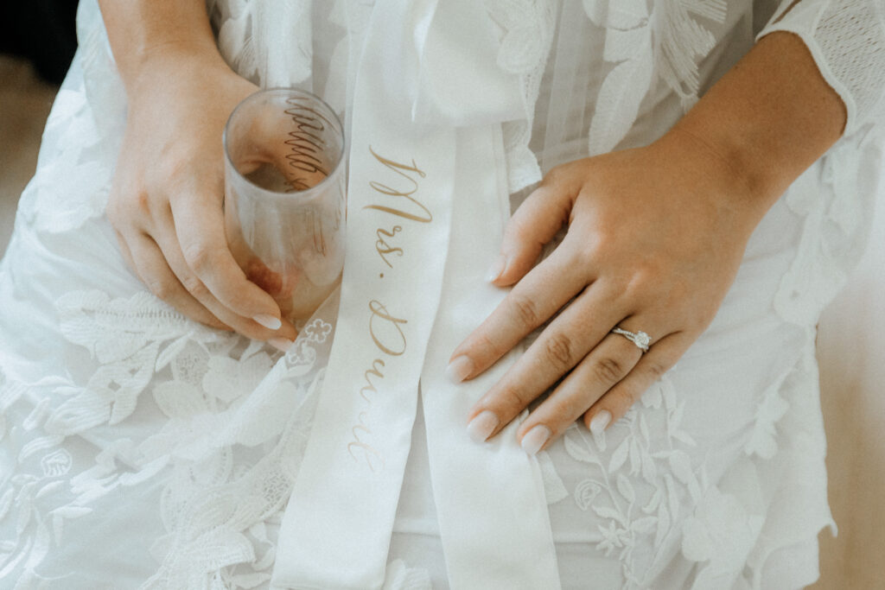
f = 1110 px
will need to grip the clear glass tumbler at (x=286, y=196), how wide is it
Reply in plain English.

About 5.7 cm.

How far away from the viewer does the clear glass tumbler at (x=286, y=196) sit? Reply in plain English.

The clear glass tumbler at (x=286, y=196) sits about 49.8 cm away.

